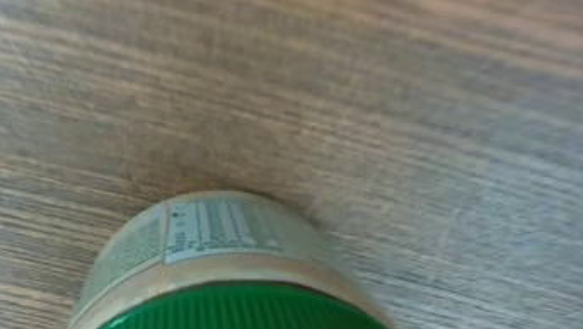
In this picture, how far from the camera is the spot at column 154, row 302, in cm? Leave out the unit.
7.6
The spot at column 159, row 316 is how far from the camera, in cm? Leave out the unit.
7.3
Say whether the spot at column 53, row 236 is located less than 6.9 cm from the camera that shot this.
No
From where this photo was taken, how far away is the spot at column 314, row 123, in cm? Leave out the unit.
13.7
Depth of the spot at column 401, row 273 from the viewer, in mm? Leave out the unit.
149
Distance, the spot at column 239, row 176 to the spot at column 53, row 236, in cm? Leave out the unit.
4.9
